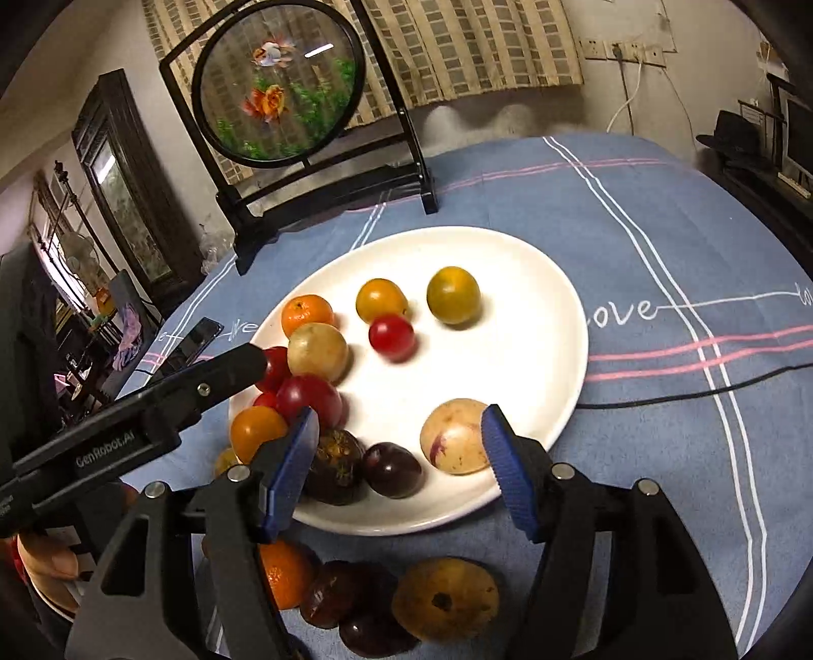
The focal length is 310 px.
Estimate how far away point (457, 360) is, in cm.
20.2
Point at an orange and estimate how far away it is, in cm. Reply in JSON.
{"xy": [300, 310], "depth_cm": 24.1}
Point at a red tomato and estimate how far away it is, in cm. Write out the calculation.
Position in the image: (391, 333)
Opposite edges: (373, 322), (413, 352)
Size in the image = √((413 − 373)² + (352 − 322)²) = 50 px
Actual size ≈ 3.3 cm
Depth = focal length × actual size / size in the image = 310 × 3.3 / 50 = 20.5 cm
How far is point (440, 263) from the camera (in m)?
0.27
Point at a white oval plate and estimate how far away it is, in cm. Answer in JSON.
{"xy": [523, 358], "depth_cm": 18.2}
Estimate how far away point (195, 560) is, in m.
0.14
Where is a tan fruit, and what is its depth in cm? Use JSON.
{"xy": [450, 434], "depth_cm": 13.4}
